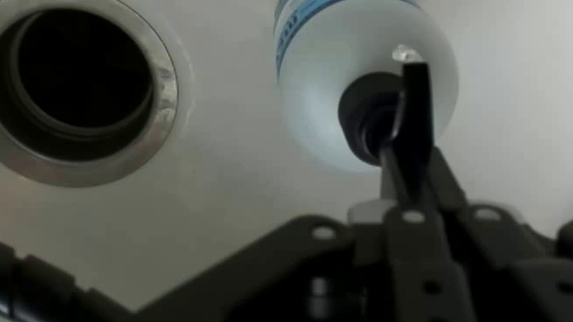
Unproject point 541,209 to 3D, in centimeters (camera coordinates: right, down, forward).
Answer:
(15.3, 2.9, 38.6)

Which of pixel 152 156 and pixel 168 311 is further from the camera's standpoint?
pixel 152 156

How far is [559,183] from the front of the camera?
380 mm

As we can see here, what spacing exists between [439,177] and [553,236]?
28.1 centimetres

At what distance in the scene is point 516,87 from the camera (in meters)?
0.353

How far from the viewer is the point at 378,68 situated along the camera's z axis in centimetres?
19.9

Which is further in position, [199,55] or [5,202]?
[5,202]

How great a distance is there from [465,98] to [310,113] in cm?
17.0

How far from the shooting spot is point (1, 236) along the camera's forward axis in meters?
0.370

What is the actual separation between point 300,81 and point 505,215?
0.332 feet

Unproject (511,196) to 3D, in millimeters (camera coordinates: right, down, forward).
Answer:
(134, 21, 382)

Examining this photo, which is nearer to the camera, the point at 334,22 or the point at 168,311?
the point at 168,311

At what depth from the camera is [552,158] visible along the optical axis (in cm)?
37.2

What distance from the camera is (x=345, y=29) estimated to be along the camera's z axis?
20.6cm

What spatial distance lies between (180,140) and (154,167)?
0.074 feet

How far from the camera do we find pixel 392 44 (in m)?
0.201

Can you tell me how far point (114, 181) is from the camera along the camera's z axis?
0.364 m

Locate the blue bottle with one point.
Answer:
[357,43]
